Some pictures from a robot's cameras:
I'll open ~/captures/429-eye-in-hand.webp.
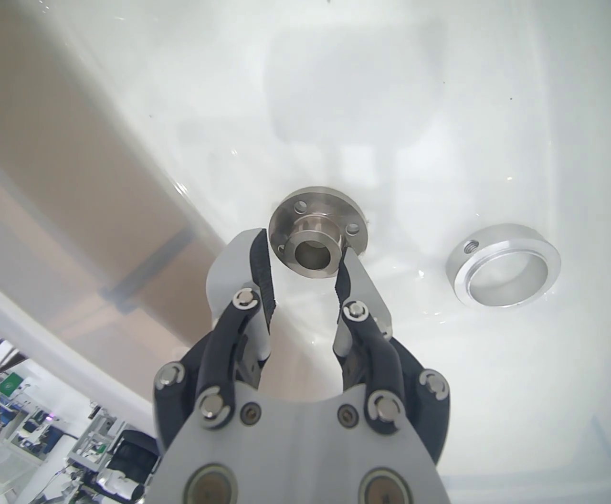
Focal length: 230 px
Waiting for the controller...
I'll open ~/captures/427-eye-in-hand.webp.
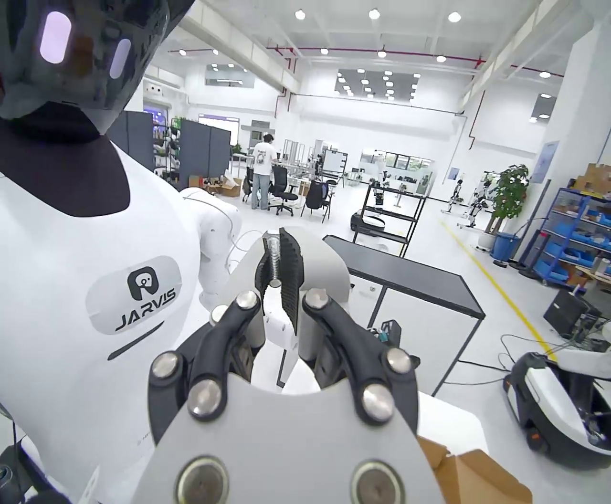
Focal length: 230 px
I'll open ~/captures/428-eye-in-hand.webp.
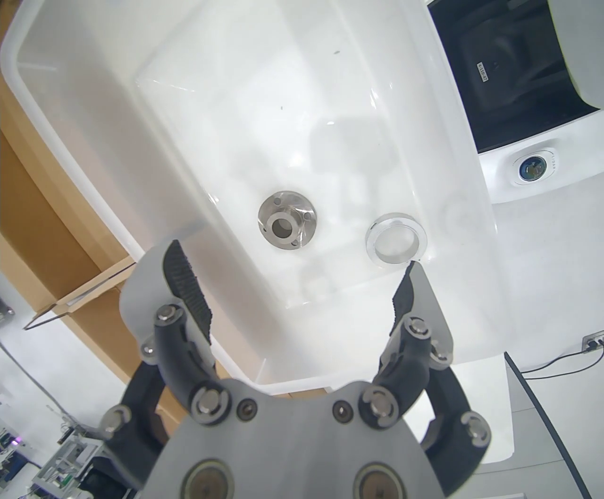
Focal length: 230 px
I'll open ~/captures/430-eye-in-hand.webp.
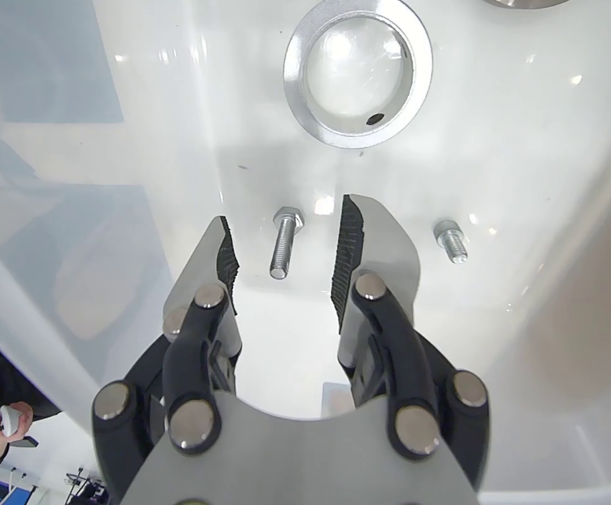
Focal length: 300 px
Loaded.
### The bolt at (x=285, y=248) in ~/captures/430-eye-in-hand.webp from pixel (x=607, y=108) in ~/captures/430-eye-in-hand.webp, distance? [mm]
142 mm.

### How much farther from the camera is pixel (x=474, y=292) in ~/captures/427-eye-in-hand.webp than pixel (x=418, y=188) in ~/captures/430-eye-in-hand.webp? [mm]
2646 mm.

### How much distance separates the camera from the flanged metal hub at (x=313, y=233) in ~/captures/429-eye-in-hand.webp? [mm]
119 mm.

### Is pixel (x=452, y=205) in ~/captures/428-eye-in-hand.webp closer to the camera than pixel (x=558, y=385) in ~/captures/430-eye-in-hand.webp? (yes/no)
No.

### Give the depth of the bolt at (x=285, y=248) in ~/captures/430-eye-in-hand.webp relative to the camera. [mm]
134 mm.

